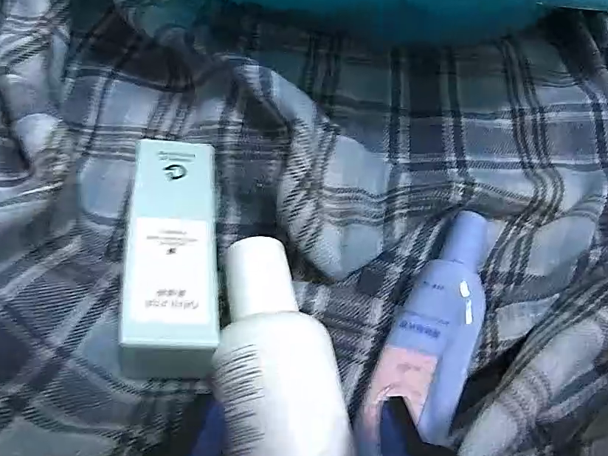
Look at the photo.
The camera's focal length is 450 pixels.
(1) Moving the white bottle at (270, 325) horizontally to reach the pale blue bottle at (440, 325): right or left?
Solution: Right.
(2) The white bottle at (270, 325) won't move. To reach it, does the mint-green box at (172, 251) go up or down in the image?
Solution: Down.
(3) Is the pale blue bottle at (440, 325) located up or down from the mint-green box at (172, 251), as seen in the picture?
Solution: Down.
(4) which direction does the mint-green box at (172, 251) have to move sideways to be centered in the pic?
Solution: Right.
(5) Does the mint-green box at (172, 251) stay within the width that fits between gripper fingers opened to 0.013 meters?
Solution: No.
